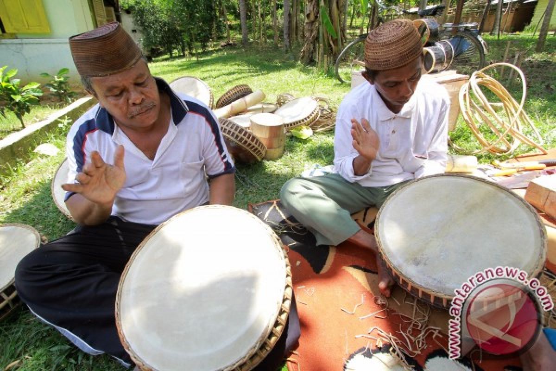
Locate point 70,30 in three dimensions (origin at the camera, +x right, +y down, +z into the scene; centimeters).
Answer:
(-430, -321, 663)

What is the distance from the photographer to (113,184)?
1470 millimetres

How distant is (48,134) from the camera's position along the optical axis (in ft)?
13.2

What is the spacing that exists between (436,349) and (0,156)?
4146 millimetres

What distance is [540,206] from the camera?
2.28m

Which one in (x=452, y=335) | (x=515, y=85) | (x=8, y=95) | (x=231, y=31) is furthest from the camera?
(x=231, y=31)

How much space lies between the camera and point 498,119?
305cm

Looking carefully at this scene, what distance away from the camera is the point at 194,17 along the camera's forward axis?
47.6 feet

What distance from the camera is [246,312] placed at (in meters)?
1.12

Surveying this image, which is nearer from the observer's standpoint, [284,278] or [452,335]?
[284,278]

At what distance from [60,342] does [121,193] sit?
2.71ft

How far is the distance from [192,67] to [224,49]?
15.6 ft

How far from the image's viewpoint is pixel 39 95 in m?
4.28

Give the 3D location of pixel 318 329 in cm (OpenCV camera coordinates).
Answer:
(21, 76, 169)

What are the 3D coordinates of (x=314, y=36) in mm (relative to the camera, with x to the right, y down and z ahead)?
(908, -3719, 8000)

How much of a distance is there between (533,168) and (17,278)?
370 cm

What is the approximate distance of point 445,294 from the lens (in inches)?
53.1

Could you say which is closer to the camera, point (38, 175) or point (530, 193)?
point (530, 193)

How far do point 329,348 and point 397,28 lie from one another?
5.74ft

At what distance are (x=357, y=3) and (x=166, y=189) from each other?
1679 centimetres

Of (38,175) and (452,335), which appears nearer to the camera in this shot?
(452,335)

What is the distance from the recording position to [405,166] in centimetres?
225

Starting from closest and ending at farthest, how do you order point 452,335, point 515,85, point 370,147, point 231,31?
point 452,335, point 370,147, point 515,85, point 231,31
